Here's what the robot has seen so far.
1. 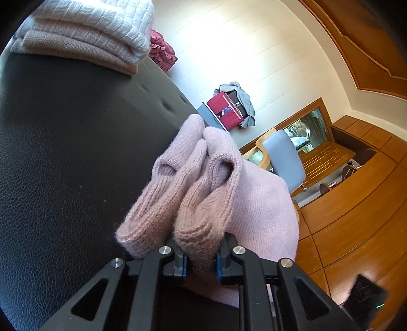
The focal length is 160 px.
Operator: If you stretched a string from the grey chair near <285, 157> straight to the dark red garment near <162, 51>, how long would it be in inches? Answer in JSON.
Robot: {"estimate_in": 54.7}
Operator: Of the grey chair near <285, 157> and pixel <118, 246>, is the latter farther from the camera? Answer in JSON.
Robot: {"estimate": false}
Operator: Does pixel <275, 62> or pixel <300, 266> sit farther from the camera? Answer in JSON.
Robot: {"estimate": "pixel <275, 62>"}
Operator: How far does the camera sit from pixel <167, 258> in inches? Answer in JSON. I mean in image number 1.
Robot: {"estimate_in": 2.9}
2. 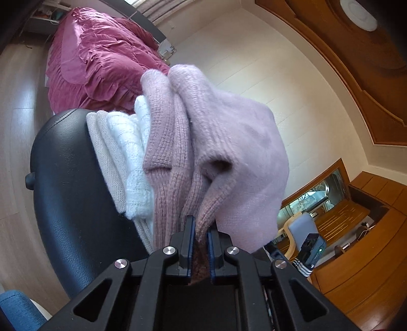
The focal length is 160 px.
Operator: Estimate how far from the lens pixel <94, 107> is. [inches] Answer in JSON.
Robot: {"estimate_in": 17.0}
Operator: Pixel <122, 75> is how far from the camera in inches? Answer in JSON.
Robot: {"estimate_in": 17.2}
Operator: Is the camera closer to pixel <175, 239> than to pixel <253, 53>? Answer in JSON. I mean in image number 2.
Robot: {"estimate": true}
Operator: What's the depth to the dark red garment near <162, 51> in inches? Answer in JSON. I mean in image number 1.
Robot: {"estimate_in": 41.7}
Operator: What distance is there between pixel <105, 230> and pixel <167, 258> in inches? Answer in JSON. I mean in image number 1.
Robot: {"estimate_in": 1.7}
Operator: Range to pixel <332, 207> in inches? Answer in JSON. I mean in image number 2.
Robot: {"estimate_in": 89.7}
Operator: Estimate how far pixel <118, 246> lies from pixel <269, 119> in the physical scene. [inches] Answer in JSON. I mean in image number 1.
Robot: {"estimate_in": 101.9}
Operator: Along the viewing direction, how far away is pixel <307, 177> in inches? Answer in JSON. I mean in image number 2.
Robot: {"estimate_in": 86.3}
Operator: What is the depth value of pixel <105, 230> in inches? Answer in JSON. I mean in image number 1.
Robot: {"estimate_in": 3.2}
